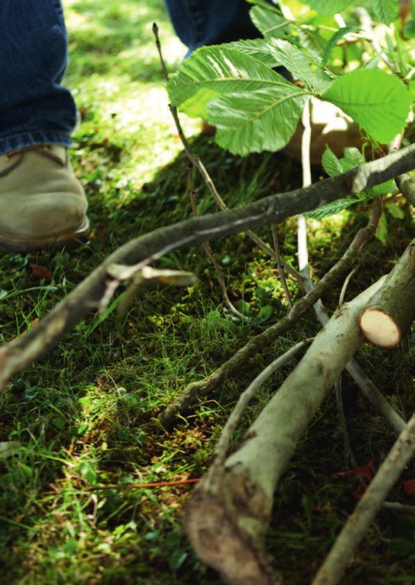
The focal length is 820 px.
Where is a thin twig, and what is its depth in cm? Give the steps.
Pixel: (207, 175)
Endpoints: (153, 25), (298, 281)
Apparent size = √((298 - 153)² + (281 - 25)²) = 294 px
True size ≈ 35.8 cm
Depth = focal length · true size / apparent size = 820 · 35.8 / 294 = 99.9 cm
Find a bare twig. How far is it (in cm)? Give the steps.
Pixel: (270, 330)
Endpoints: (164, 424), (379, 218)
Apparent size = √((379 - 164)² + (424 - 218)²) = 298 px
True size ≈ 34.1 cm
Depth = focal length · true size / apparent size = 820 · 34.1 / 298 = 93.8 cm
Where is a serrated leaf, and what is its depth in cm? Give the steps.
Pixel: (217, 78)
Endpoints: (168, 89), (274, 71)
Apparent size = √((274 - 168)² + (89 - 71)²) = 108 px
True size ≈ 11.5 cm
Depth = focal length · true size / apparent size = 820 · 11.5 / 108 = 87.3 cm
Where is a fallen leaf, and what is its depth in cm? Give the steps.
Pixel: (361, 471)
Endpoints: (336, 474), (374, 470)
Apparent size = √((374 - 336)² + (474 - 470)²) = 38 px
True size ≈ 3.9 cm
Depth = focal length · true size / apparent size = 820 · 3.9 / 38 = 84.2 cm
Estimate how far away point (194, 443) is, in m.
0.89
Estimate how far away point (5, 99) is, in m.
1.14
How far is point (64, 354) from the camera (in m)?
0.99
